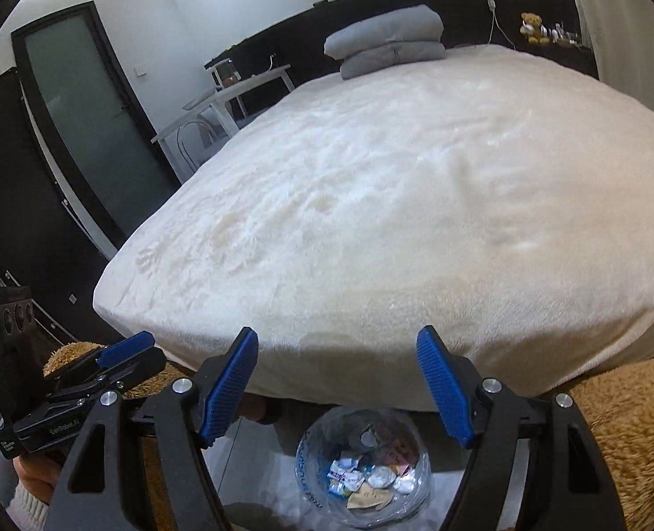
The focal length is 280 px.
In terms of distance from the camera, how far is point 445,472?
408mm

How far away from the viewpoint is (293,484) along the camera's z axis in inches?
19.80

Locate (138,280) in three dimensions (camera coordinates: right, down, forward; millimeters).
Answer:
(-337, 28, 404)

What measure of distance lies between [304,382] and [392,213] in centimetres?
20.6

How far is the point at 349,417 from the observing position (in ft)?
1.614

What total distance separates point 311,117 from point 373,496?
0.950 metres

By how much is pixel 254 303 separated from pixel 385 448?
435 millimetres

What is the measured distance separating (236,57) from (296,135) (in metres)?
1.878

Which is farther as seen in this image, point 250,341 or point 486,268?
point 486,268

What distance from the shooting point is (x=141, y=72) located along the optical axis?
1.180 m

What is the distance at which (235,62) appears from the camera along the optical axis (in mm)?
1686

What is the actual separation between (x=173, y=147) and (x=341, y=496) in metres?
1.848

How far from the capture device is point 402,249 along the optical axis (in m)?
0.236

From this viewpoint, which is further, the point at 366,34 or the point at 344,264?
the point at 366,34

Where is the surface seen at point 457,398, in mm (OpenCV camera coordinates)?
(41, 42, 72)

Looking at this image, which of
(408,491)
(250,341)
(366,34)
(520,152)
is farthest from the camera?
(366,34)

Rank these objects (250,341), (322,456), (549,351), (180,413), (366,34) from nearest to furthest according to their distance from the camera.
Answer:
(180,413) → (250,341) → (549,351) → (322,456) → (366,34)

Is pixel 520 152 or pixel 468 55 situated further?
pixel 468 55

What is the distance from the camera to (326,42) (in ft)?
3.902

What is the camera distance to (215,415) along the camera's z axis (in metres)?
0.070

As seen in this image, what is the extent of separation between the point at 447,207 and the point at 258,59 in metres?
2.205

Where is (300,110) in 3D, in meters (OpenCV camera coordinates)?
(-0.098, -0.558, 0.874)

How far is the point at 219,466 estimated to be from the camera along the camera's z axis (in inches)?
23.11
